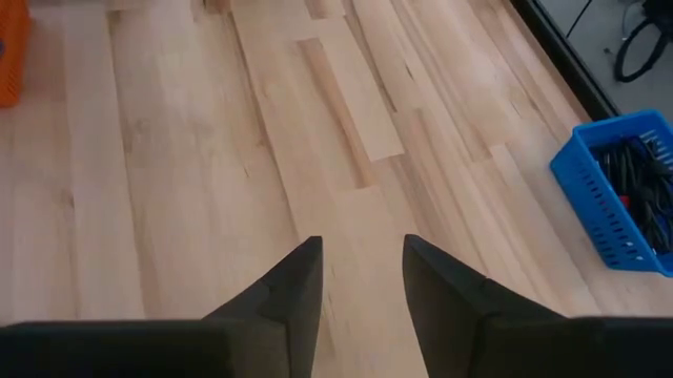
In its own frame, the gripper should go toward the blue basket at (627, 253) by 261 mm right and 109 mm down.
The picture puts the blue basket at (627, 253) at a depth of 312 mm.
